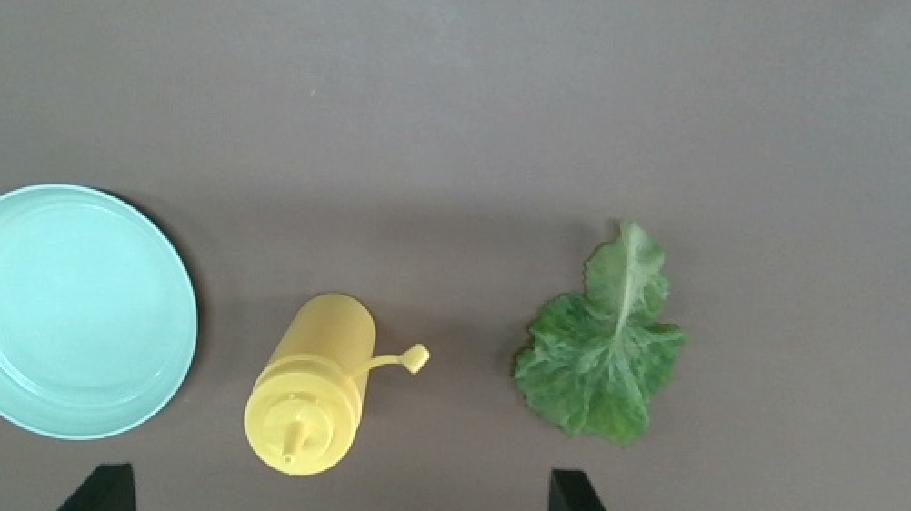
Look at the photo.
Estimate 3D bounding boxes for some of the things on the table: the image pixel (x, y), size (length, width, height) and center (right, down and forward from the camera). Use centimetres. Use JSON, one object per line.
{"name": "yellow squeeze bottle", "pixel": [304, 410], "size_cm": [8.9, 5.5, 19.0], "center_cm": [-7.0, 7.3, 44.8]}
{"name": "green lettuce leaf", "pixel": [593, 360], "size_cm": [15.4, 11.1, 2.7], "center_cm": [11.8, 6.6, 54.0]}

